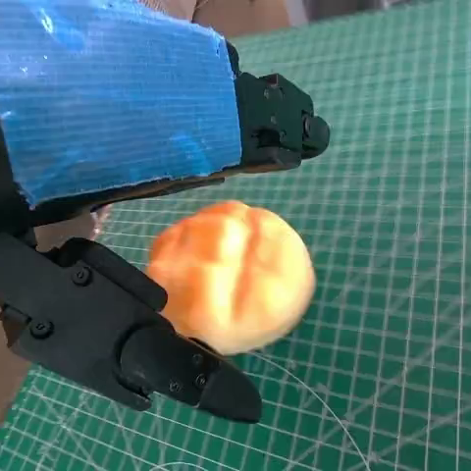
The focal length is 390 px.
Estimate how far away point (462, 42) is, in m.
0.230
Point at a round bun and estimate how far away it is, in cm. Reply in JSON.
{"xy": [231, 274], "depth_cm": 15.3}
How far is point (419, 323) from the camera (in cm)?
16.0
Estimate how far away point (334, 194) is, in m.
0.209
